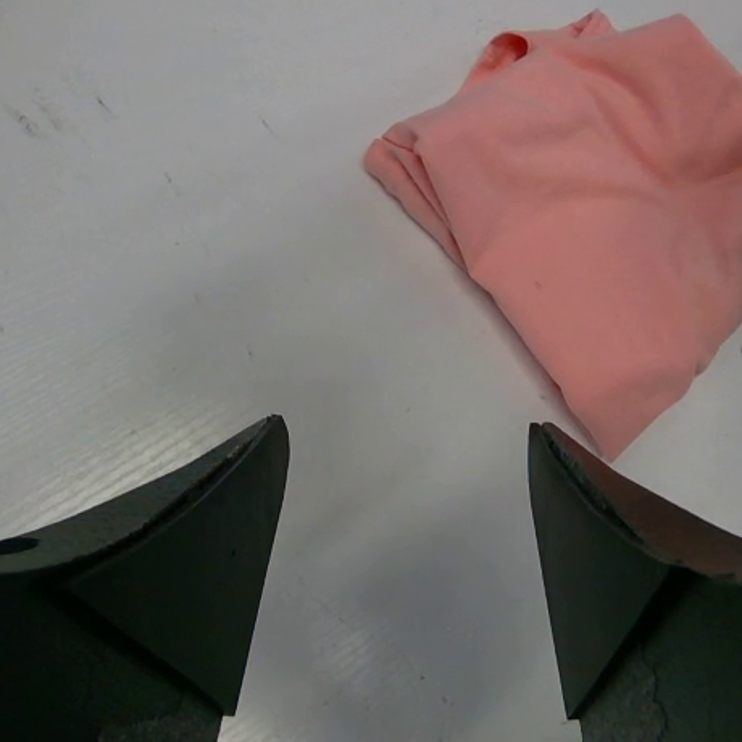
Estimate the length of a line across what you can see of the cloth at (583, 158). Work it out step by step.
Physical span ≈ 23.1 cm
Endpoints: (489, 45), (728, 333)
Span in pixels = sqrt((728 - 489)^2 + (333 - 45)^2) = 374 px
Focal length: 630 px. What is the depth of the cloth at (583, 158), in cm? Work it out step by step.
Distance = focal length * physical span / span in pixels = 630 * 23.1 / 374 = 38.9 cm
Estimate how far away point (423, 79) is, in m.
0.395
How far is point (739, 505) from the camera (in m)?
0.380
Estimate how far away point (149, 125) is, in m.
0.340
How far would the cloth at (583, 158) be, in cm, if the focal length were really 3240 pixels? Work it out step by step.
Distance = focal length * physical span / span in pixels = 3240 * 23.1 / 374 = 200.1 cm
